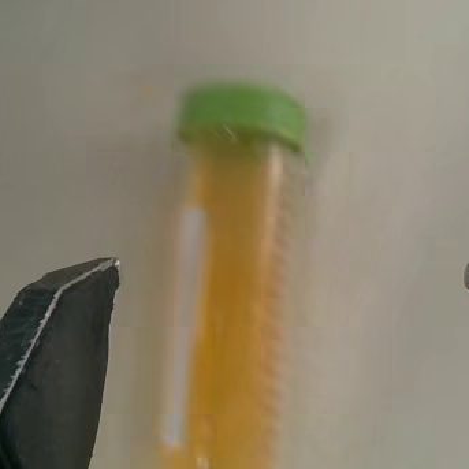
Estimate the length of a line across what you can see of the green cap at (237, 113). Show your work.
True size ≈ 3.3 cm
Opposite edges: (184, 108), (305, 121)
Size in the image = √((305 - 184)² + (121 - 108)²) = 122 px
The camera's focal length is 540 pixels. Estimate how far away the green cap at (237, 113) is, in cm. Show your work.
Distance = focal length × true size / size in the image = 540 × 3.3 / 122 = 14.6 cm
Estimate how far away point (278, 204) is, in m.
0.15
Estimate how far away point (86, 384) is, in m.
0.08
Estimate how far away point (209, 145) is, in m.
0.14
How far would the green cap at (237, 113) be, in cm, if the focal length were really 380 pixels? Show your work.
Distance = focal length × true size / size in the image = 380 × 3.3 / 122 = 10.3 cm
